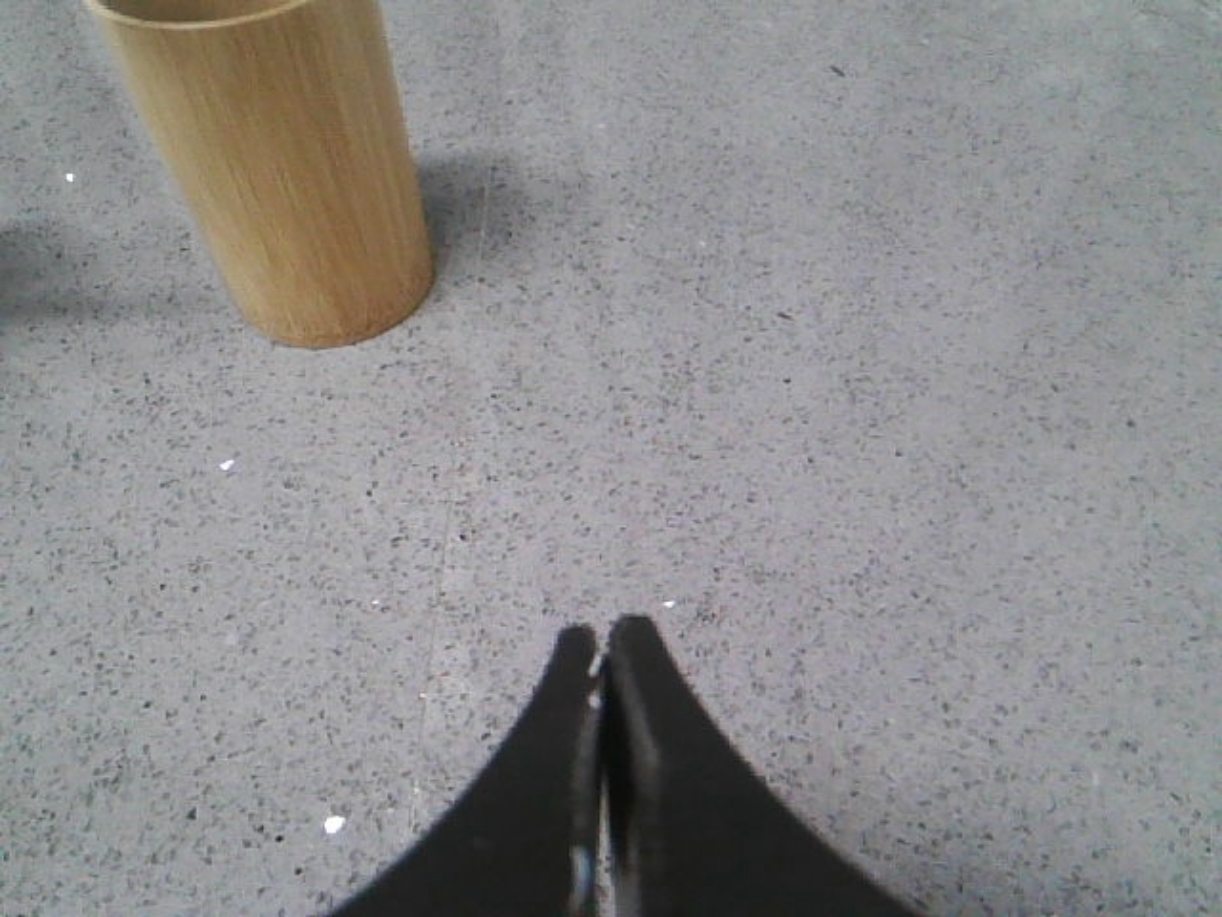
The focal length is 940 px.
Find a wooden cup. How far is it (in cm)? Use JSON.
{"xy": [264, 96], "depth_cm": 27.5}
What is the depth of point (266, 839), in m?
0.252
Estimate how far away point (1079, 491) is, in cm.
31.3
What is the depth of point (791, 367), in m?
0.350
